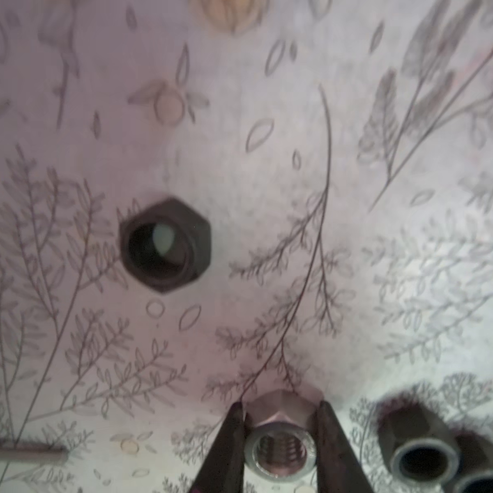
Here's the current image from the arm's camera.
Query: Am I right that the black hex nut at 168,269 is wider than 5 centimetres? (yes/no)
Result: no
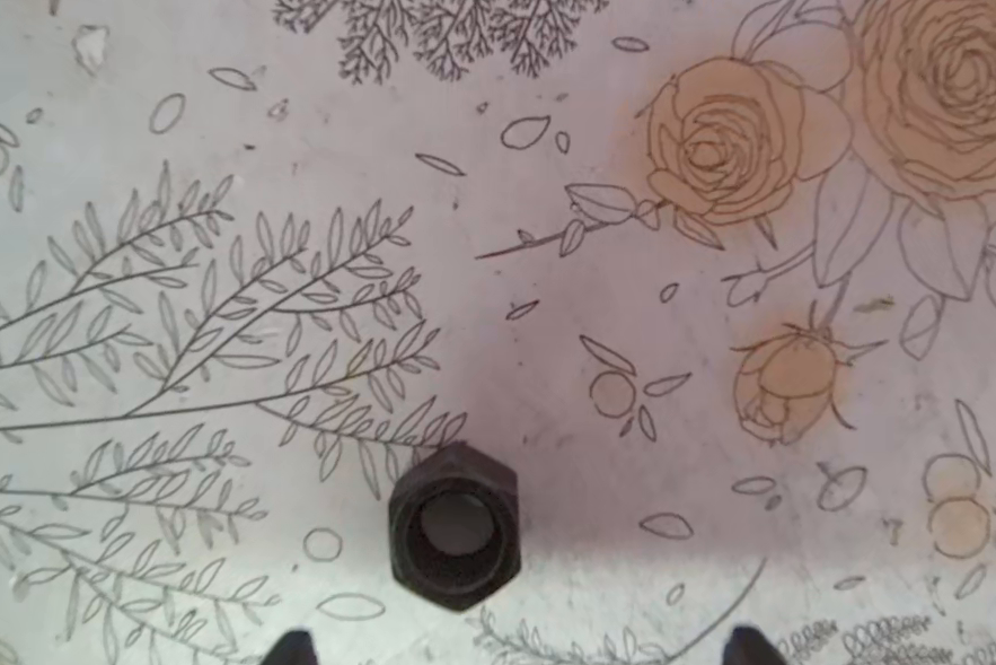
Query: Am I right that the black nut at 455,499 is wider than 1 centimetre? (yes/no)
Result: yes
